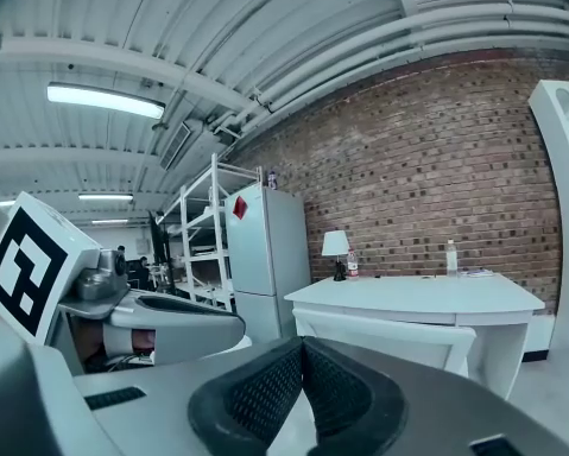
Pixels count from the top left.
(1) What is the depth separation between the spot at pixel 443,209 and the spot at pixel 197,178, the farther of the two?
Solution: Approx. 2.3 metres
(2) What is the depth separation between the spot at pixel 383,272 and the spot at pixel 204,245, the farther of the two?
Solution: Approx. 1.3 metres
(3) The spot at pixel 316,112 — depth?
Solution: Approx. 1.7 metres
(4) Say whether the spot at pixel 317,276 is located less than 3 metres from the camera that shot this. Write 1 for yes and 0 for no.
Solution: 1
